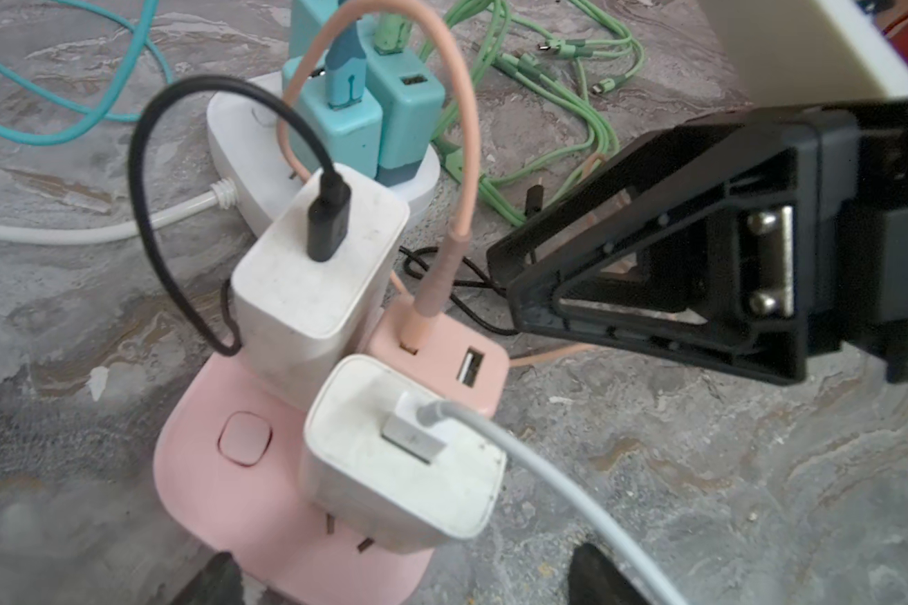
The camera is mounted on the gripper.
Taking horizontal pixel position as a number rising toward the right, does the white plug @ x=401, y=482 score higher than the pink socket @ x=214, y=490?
yes
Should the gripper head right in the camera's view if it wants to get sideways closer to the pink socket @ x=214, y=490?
no
